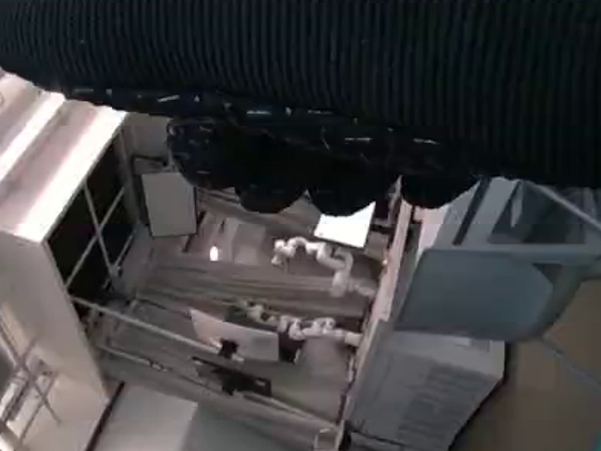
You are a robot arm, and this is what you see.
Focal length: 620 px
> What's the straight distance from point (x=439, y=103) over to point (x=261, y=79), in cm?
2.1 cm
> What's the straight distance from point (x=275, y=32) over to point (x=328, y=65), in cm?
0.7 cm
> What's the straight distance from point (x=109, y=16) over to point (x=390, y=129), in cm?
3.9 cm
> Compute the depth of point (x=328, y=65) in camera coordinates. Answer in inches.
2.8 in
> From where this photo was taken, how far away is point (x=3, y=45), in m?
0.093 m
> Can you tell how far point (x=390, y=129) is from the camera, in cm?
7.3 cm
